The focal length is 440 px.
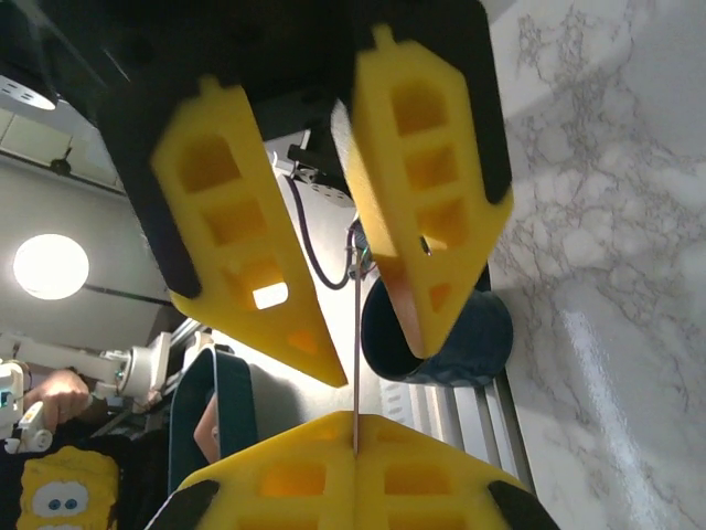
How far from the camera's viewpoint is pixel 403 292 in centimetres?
9.9

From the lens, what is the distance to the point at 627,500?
0.804 feet

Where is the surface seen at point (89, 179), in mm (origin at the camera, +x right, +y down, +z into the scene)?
(-1809, -614, 2962)

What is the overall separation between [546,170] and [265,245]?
32.3 cm

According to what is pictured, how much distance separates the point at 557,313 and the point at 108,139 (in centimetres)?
30.5

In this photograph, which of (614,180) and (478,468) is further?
(614,180)

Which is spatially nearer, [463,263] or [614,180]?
[463,263]

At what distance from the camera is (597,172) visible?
1.026ft

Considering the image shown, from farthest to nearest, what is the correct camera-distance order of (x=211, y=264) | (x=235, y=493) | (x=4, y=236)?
(x=4, y=236) → (x=211, y=264) → (x=235, y=493)

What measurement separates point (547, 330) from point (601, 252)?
0.07 meters

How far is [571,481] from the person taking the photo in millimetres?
271

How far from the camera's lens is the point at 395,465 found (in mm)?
70

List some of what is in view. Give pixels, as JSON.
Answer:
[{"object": "card", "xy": [355, 364]}]

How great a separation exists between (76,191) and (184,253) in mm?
3425

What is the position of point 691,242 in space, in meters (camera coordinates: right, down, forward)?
(0.200, -0.016, 0.255)

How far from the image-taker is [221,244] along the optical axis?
0.279 ft

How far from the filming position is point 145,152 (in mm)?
77

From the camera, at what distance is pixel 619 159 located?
0.30 metres
